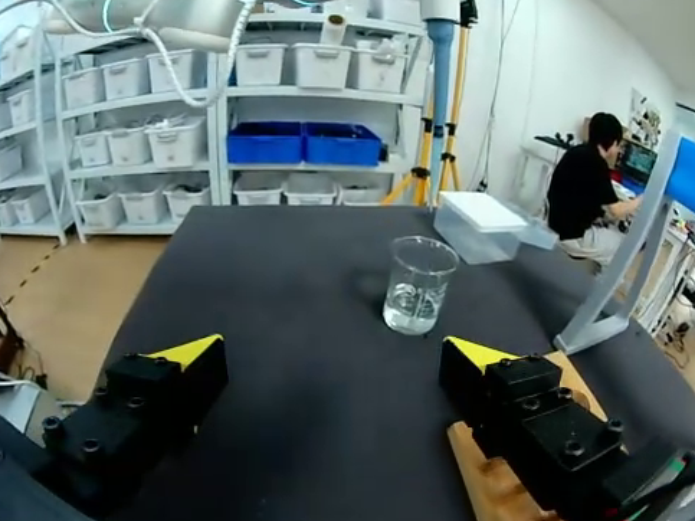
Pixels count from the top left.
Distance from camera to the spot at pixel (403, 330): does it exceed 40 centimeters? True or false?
false
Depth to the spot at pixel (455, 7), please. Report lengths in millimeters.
140 millimeters, roughly.
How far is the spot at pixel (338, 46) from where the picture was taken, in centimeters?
Depth: 120.7 centimeters.
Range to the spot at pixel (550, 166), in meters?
It's 1.809 meters away.
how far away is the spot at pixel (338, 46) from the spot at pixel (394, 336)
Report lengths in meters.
Somewhere around 1.432 meters.
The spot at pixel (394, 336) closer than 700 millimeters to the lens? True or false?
true
